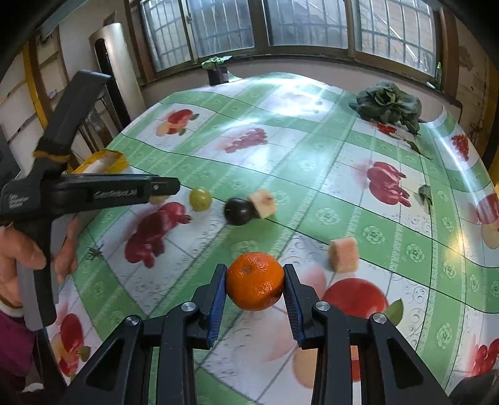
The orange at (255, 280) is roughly 3.3 centimetres across.
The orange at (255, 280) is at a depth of 9.8 centimetres.
